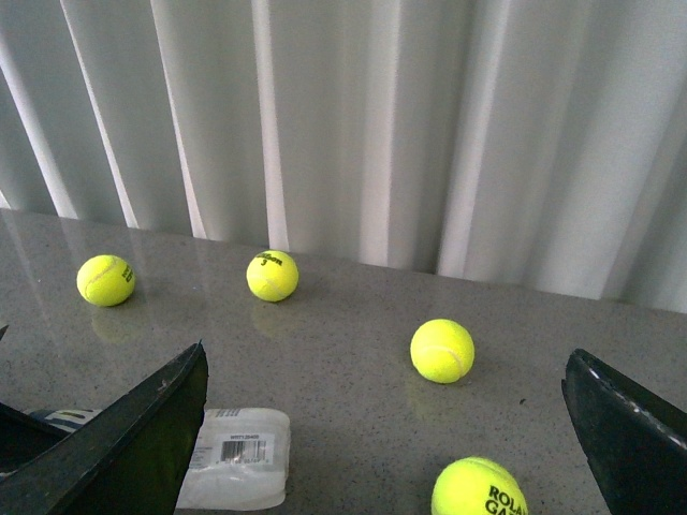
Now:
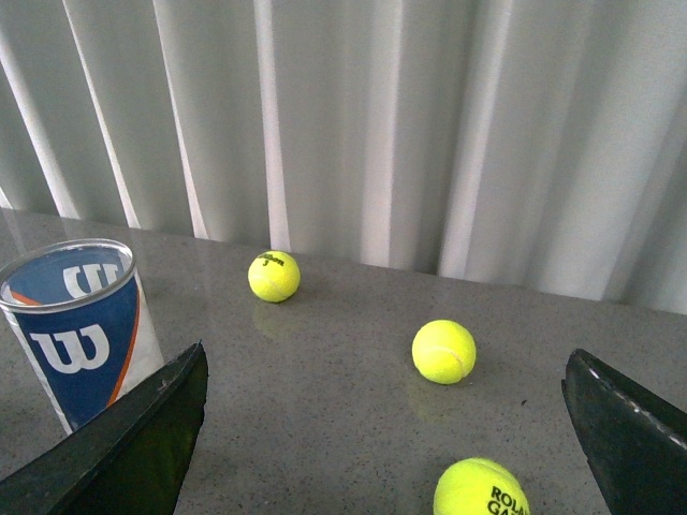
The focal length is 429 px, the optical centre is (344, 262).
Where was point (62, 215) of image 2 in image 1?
[61, 215]
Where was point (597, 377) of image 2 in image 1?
on the gripper
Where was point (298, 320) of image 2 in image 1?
[297, 319]
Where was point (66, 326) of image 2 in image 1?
moved
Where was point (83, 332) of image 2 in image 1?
moved
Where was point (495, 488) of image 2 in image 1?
[493, 487]
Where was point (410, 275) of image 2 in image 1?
[409, 274]
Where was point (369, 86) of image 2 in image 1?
[367, 85]
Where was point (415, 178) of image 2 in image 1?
[414, 177]
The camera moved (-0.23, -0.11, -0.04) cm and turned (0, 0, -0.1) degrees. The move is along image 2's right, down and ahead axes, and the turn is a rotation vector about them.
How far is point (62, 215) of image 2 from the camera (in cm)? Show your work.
Same point in image 1: (61, 215)
Lens distortion: small
Without the rotation = (61, 215) rotated by (0, 0, 0.1) degrees = (61, 215)
Shift in x = 61 - 62 = -1 px, too small to triangulate
Estimated depth ≈ 82.0 cm
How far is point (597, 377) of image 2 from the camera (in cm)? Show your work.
Same point in image 1: it moves with the camera, so can't triangulate
Estimated depth ≈ 8.8 cm
